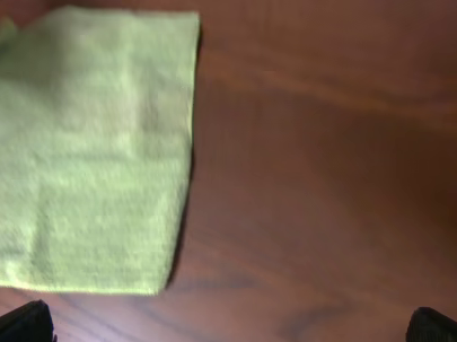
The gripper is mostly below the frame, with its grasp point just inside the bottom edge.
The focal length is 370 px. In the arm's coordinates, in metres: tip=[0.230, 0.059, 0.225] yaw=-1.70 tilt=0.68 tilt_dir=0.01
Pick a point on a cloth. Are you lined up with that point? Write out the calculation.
Cloth: at (38, 192)
Going straight down, the gripper lands at: (257, 305)
Gap right in the picture ≈ -0.215 m
Gap up in the picture ≈ 0.104 m
Picture right, in the arm's axes = (cos(yaw), sin(yaw)) = (cos(-1.70), sin(-1.70)) = (-0.129, -0.992)
Picture up, in the arm's axes = (-sin(yaw), cos(yaw)) = (0.992, -0.129)
Move = gap right · picture right + gap up · picture up = -0.215 · (-0.129, -0.992) + 0.104 · (0.992, -0.129) = (0.131, 0.200) m
Goal = tip + move = (0.230, 0.059) + (0.131, 0.200) = (0.361, 0.259) m
Length of the move = √(0.131² + 0.200²) = 0.239 m
Lined up (within 0.02 m)? 0.239 ≥ 0.02, so no
